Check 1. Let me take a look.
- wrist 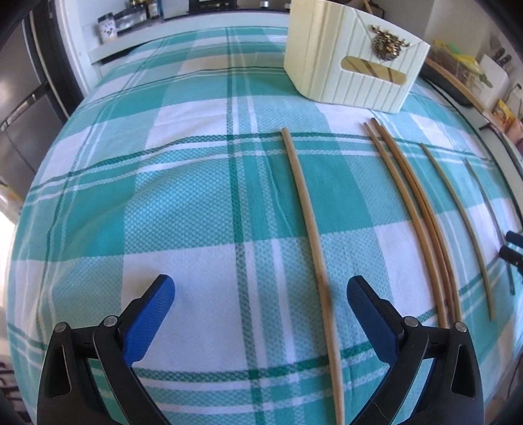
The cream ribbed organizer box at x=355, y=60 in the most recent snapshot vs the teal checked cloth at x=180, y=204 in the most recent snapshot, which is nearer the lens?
the teal checked cloth
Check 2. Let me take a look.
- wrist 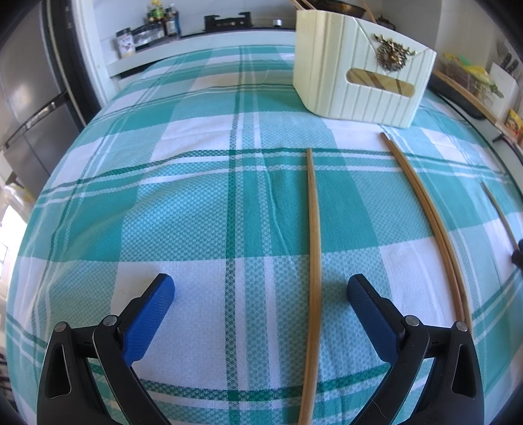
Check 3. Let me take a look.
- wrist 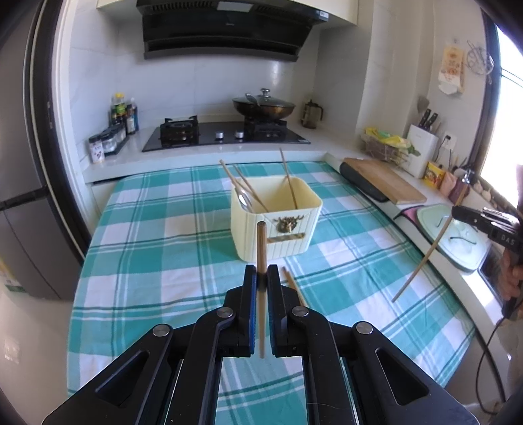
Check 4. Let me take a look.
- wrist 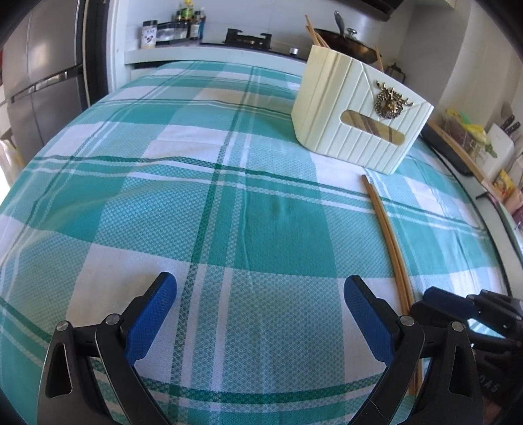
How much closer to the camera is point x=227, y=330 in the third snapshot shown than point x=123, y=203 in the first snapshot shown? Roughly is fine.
0.06 metres
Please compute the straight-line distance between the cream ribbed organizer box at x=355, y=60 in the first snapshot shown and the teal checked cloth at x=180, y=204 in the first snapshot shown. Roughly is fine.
0.22 metres
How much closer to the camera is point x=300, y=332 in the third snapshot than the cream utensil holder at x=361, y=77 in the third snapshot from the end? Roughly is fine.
0.10 metres
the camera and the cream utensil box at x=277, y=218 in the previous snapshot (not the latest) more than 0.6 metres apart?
no
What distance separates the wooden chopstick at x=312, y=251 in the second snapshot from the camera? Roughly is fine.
0.12 metres
